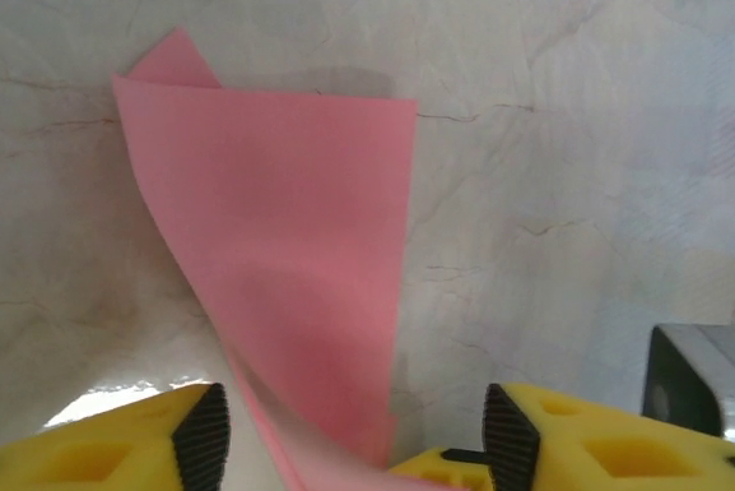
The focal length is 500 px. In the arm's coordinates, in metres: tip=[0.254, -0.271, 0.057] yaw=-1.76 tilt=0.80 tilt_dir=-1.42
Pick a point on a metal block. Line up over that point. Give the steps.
Metal block: at (708, 376)
Going straight down, the gripper lands at: (243, 343)
Gap right in the picture ≈ 0.078 m
Gap up in the picture ≈ -0.008 m
Picture right, in the arm's axes = (cos(yaw), sin(yaw)) = (cos(-1.76), sin(-1.76)) = (-0.188, -0.982)
Picture up, in the arm's axes = (-sin(yaw), cos(yaw)) = (0.982, -0.188)
Move = gap right × picture right + gap up × picture up = 0.078 × (-0.188, -0.982) + (-0.008) × (0.982, -0.188) = (-0.023, -0.075) m
Goal = tip + move = (0.254, -0.271) + (-0.023, -0.075) = (0.231, -0.346) m
Distance to move = √((-0.023)² + (-0.075)²) = 0.078 m
Lined up to begin with (within 0.02 m)? 0.078 ≥ 0.02, so no
